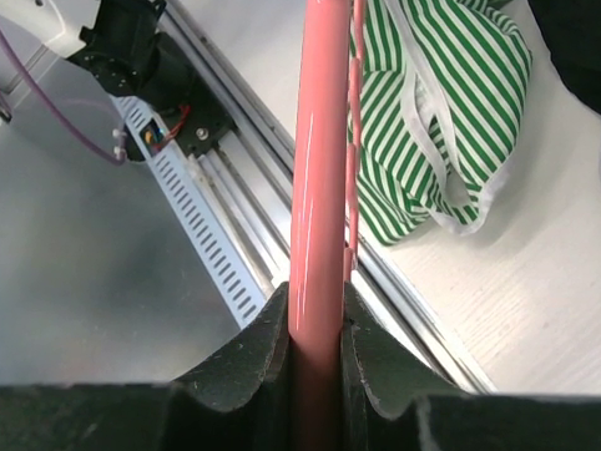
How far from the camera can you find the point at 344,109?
4.41 inches

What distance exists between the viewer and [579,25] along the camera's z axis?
34.8cm

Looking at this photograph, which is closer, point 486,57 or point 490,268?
point 486,57

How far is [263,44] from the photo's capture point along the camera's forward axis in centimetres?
56.2

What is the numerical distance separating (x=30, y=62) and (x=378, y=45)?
24.67 inches

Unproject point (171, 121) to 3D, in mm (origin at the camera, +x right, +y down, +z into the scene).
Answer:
(-152, -124, 588)

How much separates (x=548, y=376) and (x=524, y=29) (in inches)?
11.43

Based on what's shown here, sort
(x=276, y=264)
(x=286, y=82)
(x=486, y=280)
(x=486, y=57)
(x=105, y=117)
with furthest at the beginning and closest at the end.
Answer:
(x=105, y=117)
(x=286, y=82)
(x=276, y=264)
(x=486, y=280)
(x=486, y=57)

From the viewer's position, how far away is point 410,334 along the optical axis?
40.1 centimetres

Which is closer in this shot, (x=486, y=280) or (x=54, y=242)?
(x=486, y=280)

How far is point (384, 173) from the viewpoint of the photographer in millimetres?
387

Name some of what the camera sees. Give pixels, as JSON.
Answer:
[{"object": "hanger", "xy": [322, 107]}]

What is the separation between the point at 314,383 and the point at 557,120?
1.210 ft

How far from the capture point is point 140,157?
616 millimetres

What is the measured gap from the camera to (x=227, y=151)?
55.0 centimetres

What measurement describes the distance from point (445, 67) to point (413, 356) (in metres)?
0.320

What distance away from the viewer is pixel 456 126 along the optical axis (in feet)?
1.187

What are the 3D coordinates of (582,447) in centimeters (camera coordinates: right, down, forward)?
(1.8, 1.5, 3.1)
